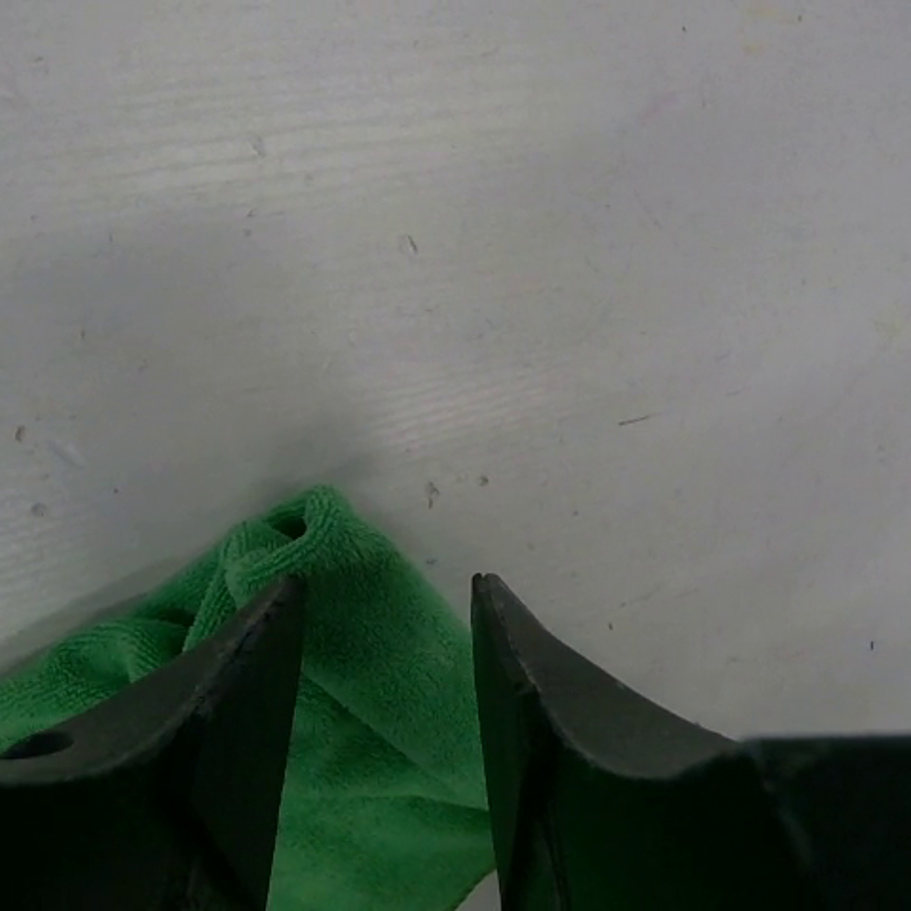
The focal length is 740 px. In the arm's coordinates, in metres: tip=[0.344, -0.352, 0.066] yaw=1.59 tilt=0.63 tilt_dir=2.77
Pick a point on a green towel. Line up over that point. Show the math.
Green towel: at (382, 817)
Going straight down, the gripper lands at: (363, 538)
Offset right in the image ≈ 0.006 m
Offset up in the image ≈ -0.091 m
Image right, in the arm's axes = (cos(yaw), sin(yaw)) = (cos(1.59), sin(1.59)) = (-0.019, 1.000)
Image up, in the arm's axes = (-sin(yaw), cos(yaw)) = (-1.000, -0.019)
Move = offset right × image right + offset up × image up = 0.006 × (-0.019, 1.000) + (-0.091) × (-1.000, -0.019) = (0.091, 0.008) m
Target = tip + move = (0.344, -0.352) + (0.091, 0.008) = (0.435, -0.344) m
Distance to move = √(0.091² + 0.008²) = 0.091 m
Lined up to begin with (within 0.02 m)? 0.091 ≥ 0.02, so no
